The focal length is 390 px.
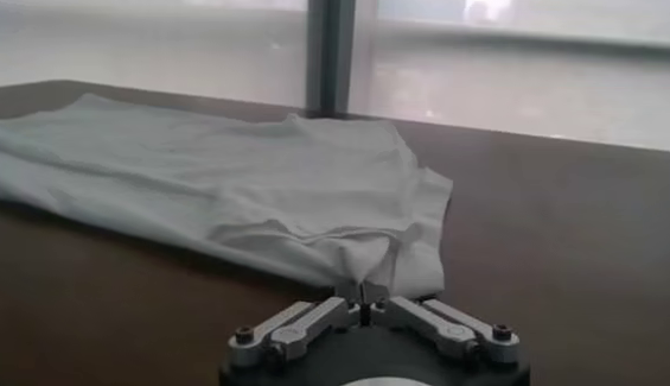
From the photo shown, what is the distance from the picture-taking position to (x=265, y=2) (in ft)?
2.755

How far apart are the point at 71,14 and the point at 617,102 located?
1217mm

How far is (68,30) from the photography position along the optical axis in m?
0.972

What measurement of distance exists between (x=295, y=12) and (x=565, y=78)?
1.828 ft

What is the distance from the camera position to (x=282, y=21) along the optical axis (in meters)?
0.847

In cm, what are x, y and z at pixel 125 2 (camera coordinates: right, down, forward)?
(-48.2, -43.6, 91.1)

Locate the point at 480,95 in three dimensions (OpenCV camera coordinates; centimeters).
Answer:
(30.1, -20.0, 80.2)

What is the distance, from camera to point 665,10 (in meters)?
0.662

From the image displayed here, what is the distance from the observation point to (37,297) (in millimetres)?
252

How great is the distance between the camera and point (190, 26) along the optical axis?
2.949ft

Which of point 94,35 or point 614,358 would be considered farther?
point 94,35

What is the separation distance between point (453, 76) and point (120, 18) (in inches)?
30.56

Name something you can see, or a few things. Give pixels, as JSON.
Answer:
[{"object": "T-shirt", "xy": [233, 185]}]

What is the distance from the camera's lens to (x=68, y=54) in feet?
3.283

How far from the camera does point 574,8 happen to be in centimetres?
70.0

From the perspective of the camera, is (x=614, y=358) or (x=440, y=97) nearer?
(x=614, y=358)

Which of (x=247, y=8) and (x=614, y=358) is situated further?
(x=247, y=8)

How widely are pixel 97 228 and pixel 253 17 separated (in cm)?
67.3
